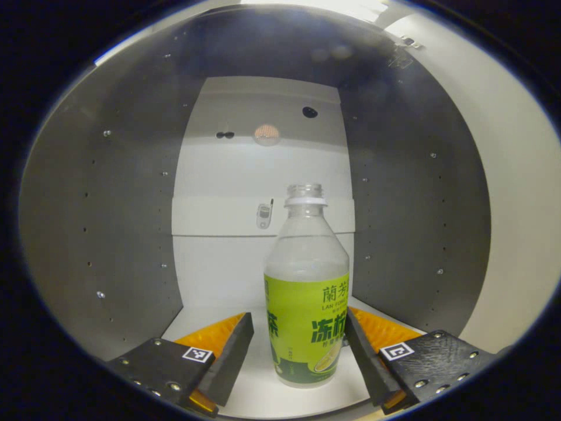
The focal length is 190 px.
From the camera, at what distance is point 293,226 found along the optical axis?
0.409ft

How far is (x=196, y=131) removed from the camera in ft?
1.137

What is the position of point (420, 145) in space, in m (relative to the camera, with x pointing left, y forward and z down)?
(-0.197, 0.196, -0.107)

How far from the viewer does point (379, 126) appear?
28.0 centimetres

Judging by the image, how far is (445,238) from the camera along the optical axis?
163mm

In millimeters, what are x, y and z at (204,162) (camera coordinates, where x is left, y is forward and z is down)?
(153, 341, -108)

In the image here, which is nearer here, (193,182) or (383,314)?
(383,314)

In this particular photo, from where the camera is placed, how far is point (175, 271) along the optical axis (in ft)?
0.986

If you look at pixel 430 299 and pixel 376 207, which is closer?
pixel 430 299

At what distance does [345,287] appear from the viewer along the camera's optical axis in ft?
0.355

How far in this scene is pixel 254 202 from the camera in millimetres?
347

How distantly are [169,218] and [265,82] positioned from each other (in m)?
0.446

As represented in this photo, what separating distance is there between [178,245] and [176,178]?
0.147m

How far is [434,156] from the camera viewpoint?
175mm

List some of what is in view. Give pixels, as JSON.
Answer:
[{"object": "cabinet", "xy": [111, 234]}]

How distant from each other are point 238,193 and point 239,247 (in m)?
0.113

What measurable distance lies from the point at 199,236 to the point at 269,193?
6.32 inches

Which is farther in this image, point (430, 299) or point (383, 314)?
point (383, 314)
